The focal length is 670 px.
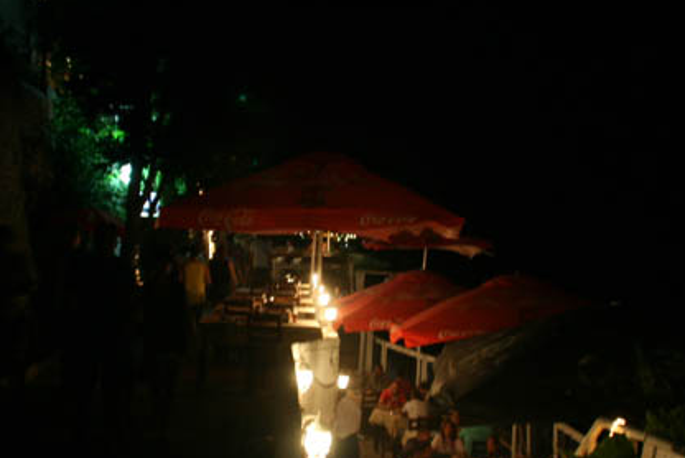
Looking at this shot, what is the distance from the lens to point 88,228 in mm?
17104

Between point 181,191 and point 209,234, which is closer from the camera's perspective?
point 181,191

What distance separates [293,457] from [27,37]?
1423cm

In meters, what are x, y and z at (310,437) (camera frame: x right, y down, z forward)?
(-0.44, 2.81, 8.96)

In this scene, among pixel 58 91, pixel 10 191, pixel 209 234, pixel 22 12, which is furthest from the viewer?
pixel 209 234

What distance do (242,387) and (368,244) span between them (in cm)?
1079

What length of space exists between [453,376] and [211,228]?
309 cm

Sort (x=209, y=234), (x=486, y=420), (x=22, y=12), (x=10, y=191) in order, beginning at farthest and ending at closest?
(x=209, y=234) → (x=22, y=12) → (x=10, y=191) → (x=486, y=420)

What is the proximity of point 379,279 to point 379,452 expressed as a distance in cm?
1028

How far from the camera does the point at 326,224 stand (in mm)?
6601

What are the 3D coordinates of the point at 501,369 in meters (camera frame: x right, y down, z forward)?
(1.64, 1.47, 7.14)

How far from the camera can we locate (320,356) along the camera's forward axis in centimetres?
944

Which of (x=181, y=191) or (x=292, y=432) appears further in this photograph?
(x=181, y=191)

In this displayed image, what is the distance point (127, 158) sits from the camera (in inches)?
808

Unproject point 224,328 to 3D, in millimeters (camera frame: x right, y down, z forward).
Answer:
(-1403, 1186, 7886)

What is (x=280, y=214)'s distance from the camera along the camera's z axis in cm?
656

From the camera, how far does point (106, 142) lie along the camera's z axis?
20.7 meters

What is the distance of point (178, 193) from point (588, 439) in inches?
885

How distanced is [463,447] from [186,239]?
19904mm

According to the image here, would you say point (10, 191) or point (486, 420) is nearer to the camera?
point (486, 420)

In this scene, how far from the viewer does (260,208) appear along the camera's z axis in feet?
21.5

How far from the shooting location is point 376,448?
564 inches

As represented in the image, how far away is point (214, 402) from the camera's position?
302 inches
